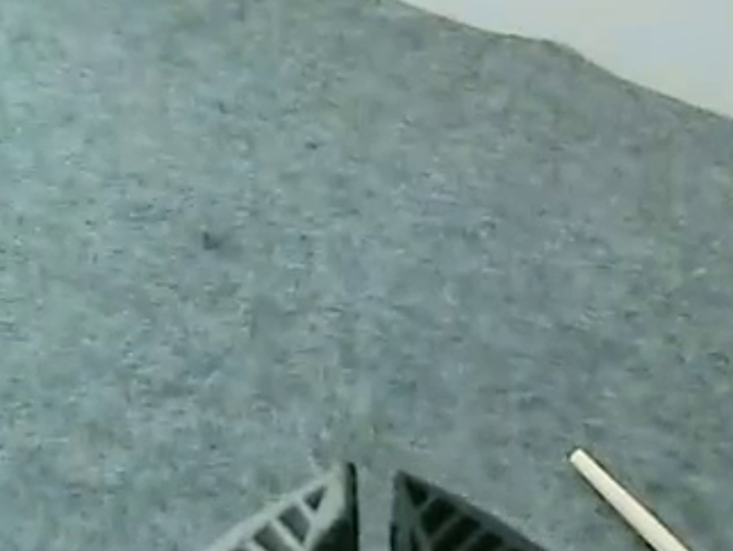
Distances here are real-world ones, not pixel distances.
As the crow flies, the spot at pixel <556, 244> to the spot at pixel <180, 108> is fourteen centimetres.
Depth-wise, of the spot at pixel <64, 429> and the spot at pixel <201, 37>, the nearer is the spot at pixel <64, 429>.
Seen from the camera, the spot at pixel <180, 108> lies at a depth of thirty-eight centimetres.
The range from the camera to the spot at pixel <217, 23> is forty-two centimetres.
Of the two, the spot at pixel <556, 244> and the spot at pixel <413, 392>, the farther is the spot at pixel <556, 244>.
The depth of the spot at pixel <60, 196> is thirty-three centimetres.
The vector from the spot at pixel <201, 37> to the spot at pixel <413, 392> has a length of twenty centimetres.
